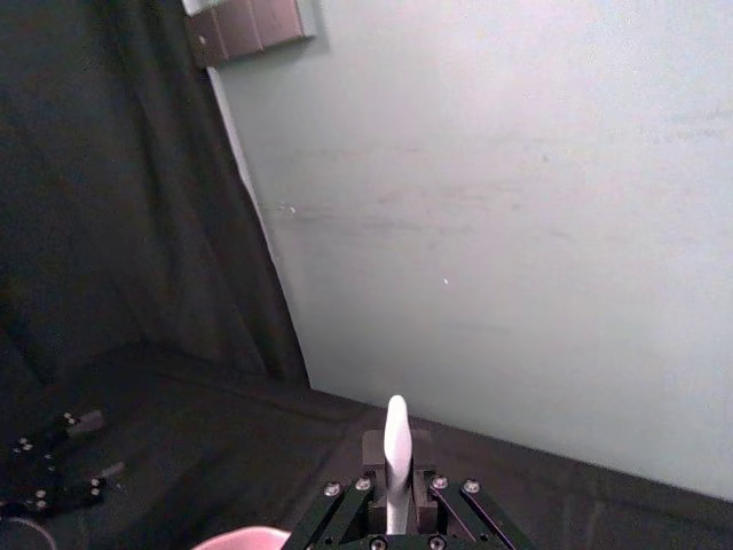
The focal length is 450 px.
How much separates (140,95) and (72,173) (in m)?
0.188

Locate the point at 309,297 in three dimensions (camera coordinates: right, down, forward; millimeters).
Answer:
(-128, 49, 1038)

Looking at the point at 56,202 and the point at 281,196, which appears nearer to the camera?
the point at 56,202

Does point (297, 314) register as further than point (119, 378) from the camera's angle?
Yes

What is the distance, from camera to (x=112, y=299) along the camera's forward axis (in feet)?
2.956

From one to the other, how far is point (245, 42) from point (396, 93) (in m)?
0.286

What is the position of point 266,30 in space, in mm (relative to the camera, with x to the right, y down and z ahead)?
(-164, -406, 740)

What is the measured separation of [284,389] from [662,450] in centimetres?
63.9

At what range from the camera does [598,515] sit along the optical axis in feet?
1.342

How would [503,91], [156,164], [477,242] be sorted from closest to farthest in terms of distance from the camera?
1. [503,91]
2. [477,242]
3. [156,164]

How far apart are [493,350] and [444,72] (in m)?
0.486

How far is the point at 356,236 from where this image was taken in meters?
0.888

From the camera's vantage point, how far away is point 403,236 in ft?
2.724

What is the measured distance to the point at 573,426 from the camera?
2.695ft

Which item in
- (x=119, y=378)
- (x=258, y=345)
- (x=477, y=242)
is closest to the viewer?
(x=477, y=242)

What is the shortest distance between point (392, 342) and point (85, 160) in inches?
26.75

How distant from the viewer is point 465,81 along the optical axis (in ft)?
2.143

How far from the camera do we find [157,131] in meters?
0.863

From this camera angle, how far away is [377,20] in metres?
0.677

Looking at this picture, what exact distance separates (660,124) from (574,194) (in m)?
0.132

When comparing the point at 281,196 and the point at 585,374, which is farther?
the point at 281,196

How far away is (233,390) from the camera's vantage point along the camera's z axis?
0.704 m

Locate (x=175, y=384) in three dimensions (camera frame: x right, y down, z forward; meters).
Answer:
(-0.319, 0.182, 0.755)
